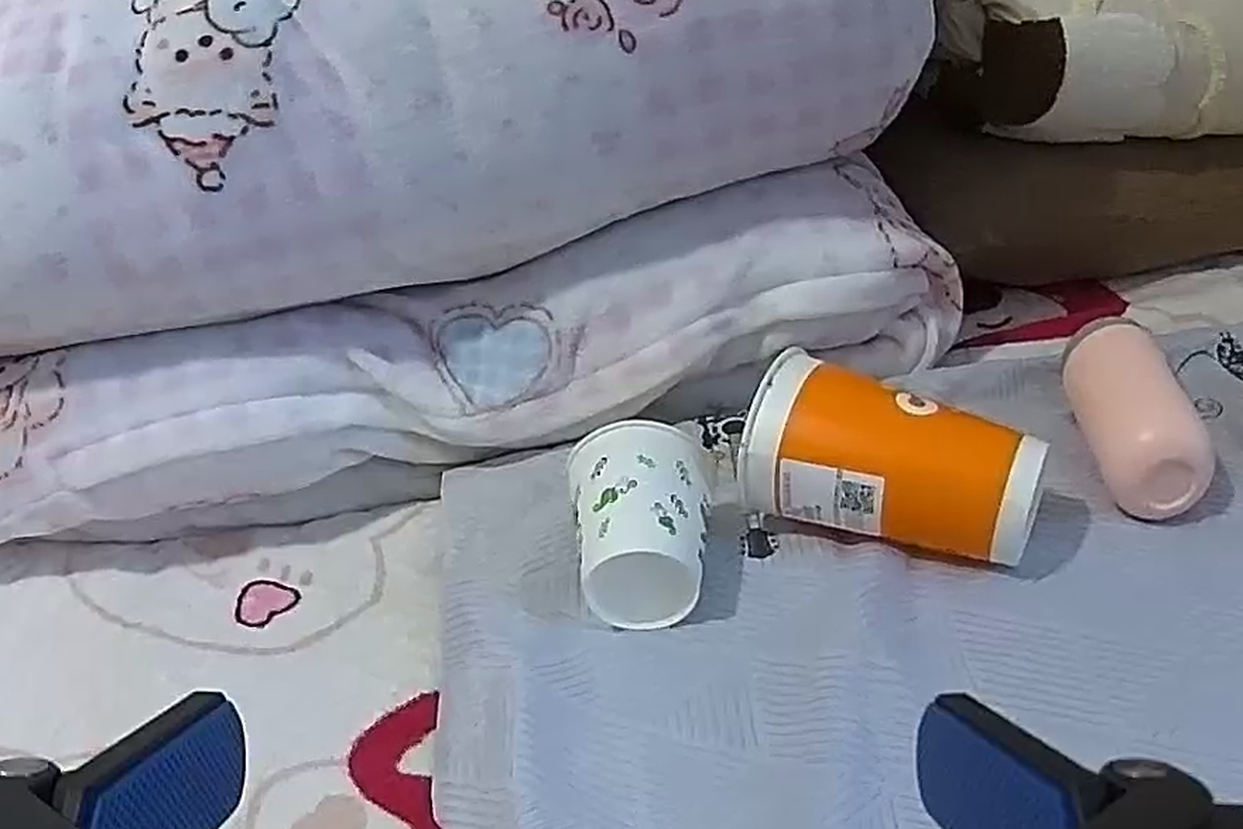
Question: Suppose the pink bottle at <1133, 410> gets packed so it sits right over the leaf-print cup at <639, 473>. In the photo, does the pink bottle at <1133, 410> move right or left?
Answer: Left

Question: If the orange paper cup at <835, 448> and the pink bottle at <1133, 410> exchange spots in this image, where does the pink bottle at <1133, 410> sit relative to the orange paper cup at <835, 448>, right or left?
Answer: Left

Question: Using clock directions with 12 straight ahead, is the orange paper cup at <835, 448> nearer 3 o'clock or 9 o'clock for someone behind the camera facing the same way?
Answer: 3 o'clock

